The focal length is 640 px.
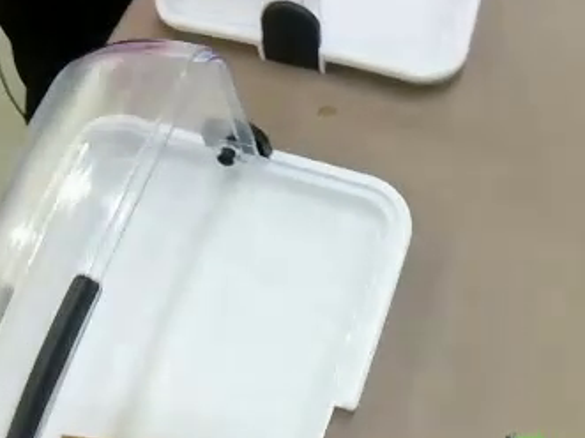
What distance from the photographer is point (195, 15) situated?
598 mm

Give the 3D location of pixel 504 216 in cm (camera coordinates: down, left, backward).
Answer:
(-0.4, -17.6, -51.2)

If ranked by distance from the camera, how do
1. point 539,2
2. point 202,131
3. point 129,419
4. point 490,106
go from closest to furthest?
point 129,419
point 202,131
point 490,106
point 539,2

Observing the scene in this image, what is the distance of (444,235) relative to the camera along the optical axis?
508mm

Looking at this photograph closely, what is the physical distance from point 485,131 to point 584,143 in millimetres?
94

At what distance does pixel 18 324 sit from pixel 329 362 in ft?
0.776

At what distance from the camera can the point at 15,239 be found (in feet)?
1.092

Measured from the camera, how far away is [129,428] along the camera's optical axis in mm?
456

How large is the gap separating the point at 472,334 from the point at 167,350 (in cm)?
23.7

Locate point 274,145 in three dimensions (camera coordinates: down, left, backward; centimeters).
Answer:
(-6.4, 1.5, -55.3)

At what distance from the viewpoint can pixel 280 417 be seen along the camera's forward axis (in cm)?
45.1

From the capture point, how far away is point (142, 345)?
483 millimetres

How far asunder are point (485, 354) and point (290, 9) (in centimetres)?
32.3

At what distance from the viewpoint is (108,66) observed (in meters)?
0.370

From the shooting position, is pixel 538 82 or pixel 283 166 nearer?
pixel 283 166

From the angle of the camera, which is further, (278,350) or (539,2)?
(539,2)

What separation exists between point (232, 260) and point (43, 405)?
24.2 centimetres

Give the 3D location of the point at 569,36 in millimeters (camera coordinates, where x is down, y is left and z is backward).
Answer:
(-188, -277, -586)

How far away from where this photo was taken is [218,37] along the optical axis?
610 millimetres

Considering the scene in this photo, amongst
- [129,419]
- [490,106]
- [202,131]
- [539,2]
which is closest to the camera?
[129,419]

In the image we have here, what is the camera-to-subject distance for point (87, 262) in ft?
1.044

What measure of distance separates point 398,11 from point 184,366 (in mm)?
385
